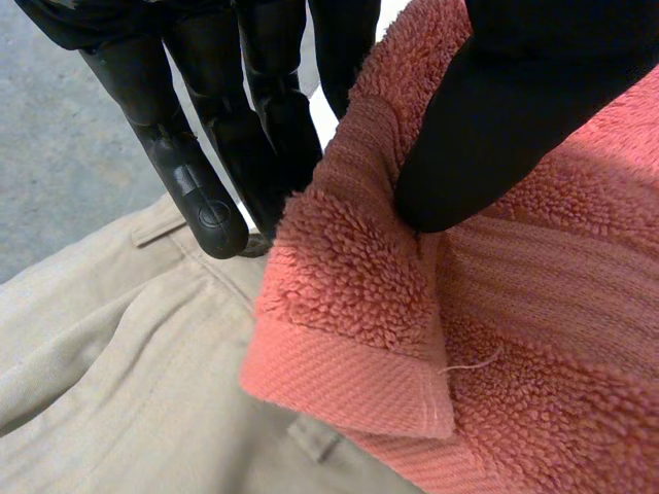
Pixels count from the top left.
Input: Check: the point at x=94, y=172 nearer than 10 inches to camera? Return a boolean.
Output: false
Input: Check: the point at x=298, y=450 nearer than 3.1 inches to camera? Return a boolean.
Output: false
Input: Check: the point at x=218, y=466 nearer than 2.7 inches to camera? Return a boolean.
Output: false
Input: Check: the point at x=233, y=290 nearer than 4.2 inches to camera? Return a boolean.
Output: false
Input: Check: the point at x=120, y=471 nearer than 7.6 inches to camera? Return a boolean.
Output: true
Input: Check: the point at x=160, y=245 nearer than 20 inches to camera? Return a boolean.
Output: true
